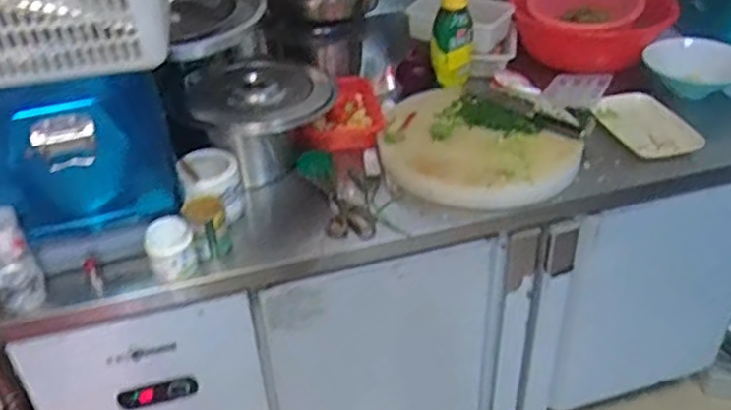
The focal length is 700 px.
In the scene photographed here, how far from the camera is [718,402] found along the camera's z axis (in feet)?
5.948

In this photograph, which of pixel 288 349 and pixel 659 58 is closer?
pixel 288 349

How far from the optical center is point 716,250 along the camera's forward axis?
60.76 inches

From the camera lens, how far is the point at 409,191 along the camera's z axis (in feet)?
4.119

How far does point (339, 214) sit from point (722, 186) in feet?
2.577

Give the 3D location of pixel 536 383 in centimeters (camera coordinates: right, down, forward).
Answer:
(38.9, 40.7, 157.4)

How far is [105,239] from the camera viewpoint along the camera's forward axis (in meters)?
1.121

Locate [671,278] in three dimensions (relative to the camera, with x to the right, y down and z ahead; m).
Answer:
(0.700, 0.169, 1.589)

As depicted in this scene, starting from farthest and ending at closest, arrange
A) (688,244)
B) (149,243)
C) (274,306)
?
(688,244), (274,306), (149,243)

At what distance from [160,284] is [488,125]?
68.6 centimetres

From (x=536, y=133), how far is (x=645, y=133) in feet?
0.787

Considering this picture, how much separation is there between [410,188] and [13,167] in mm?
642

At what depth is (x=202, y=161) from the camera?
114.4 centimetres

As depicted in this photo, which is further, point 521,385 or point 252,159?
point 521,385

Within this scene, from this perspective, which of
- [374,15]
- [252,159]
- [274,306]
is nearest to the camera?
[274,306]

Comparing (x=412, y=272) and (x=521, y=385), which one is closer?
(x=412, y=272)

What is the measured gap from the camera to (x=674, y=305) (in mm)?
1659

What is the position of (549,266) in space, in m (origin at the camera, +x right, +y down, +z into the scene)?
(0.355, 0.120, 1.342)

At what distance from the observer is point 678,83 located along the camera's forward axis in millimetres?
1437

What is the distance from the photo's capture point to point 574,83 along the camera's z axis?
1.471 m

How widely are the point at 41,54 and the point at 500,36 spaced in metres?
1.079

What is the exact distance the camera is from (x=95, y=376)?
114.9cm

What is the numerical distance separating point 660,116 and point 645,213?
198 mm
